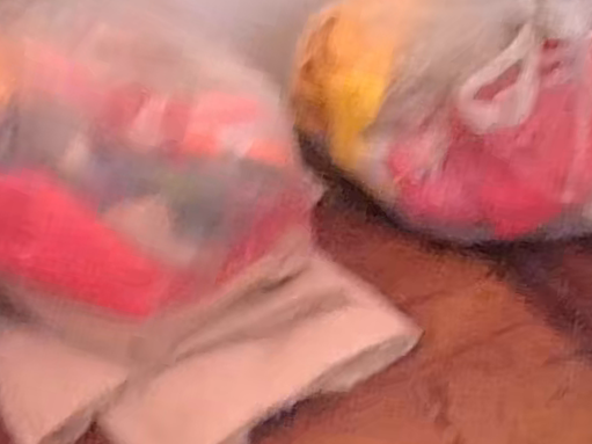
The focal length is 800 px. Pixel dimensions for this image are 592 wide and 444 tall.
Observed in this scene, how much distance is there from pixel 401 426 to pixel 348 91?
0.792 feet

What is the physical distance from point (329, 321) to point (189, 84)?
6.04 inches

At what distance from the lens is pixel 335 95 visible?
1.832 ft

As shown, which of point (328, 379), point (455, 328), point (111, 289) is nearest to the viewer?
point (111, 289)

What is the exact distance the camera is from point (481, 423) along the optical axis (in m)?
0.419

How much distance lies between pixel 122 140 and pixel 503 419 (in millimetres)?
244

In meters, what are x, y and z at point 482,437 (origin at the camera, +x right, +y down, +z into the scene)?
(0.099, 0.114, 0.411)

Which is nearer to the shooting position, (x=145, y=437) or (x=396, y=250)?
(x=145, y=437)

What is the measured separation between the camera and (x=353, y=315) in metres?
0.469

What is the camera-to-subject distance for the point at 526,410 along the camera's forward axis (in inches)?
16.74

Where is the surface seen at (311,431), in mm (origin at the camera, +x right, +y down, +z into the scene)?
(8, 111, 419)

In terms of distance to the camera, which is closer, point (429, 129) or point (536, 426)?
point (536, 426)

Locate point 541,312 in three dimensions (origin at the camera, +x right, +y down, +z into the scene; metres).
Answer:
(0.160, 0.059, 0.503)

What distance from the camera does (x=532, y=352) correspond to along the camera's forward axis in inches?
18.38

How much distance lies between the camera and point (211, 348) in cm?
43.8

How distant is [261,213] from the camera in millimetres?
438

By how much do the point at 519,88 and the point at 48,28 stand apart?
0.889 ft

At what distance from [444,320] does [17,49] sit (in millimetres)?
281

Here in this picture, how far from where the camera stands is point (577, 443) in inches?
15.97

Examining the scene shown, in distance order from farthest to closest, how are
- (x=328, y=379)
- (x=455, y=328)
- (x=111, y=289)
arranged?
(x=455, y=328) → (x=328, y=379) → (x=111, y=289)

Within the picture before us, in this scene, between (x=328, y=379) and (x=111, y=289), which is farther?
(x=328, y=379)

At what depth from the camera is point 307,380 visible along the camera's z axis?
0.433m

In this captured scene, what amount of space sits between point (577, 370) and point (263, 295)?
0.190 meters
